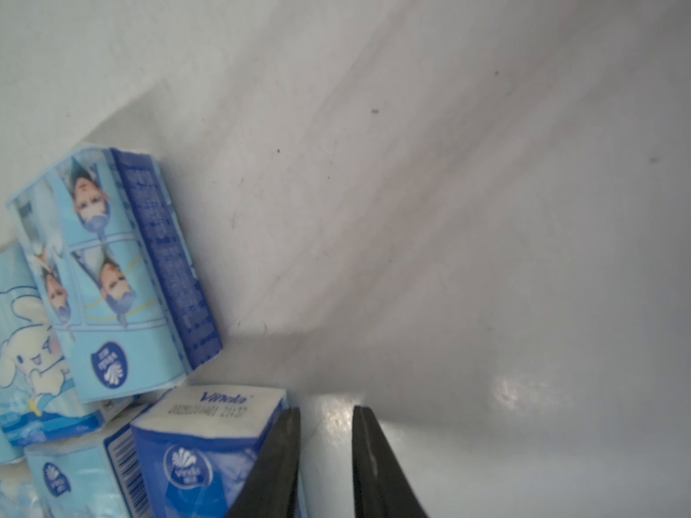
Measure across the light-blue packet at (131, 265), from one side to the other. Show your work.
Physical size: about 5.2 cm
Edges: (43, 299), (184, 245)
Size in pixels = sqrt((184 - 43)^2 + (299 - 245)^2) = 151 px
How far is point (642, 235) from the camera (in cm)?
7.0
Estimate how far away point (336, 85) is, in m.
0.087
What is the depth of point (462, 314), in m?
0.086
